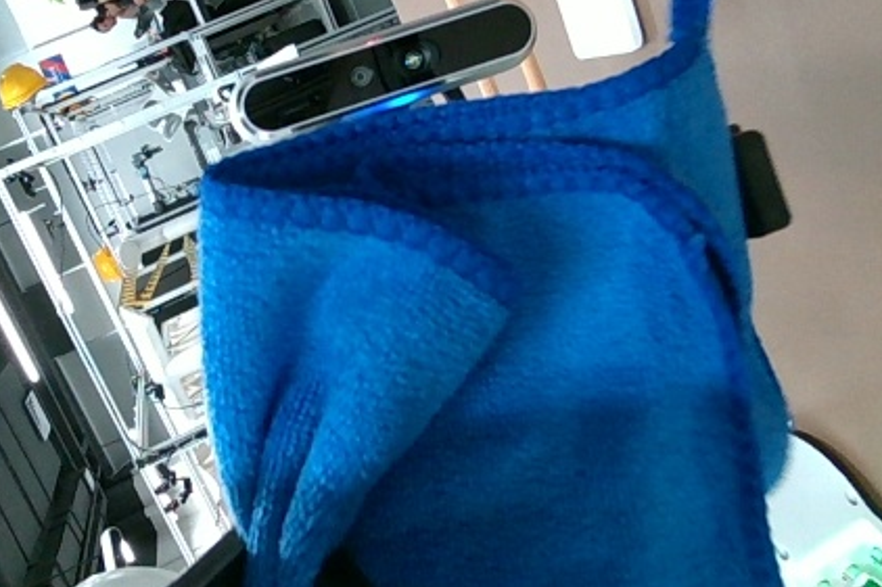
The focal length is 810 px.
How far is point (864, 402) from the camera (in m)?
0.665
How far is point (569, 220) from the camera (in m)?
0.139
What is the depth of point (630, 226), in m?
0.137
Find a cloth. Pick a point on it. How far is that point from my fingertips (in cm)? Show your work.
Where the fingertips would meet: at (282, 554), depth ≈ 16.4 cm
Cloth: at (490, 377), depth ≈ 14.4 cm
Forward = object depth − fingertip depth = 14.4 − 16.4 = -2.0 cm
Right of the fingertips ≈ 3.8 cm
Down from the fingertips ≈ -3.9 cm
Total distance = √(forward² + right² + down²) = √((-2.0)² + 3.8² + (-3.9)²) = 5.8 cm
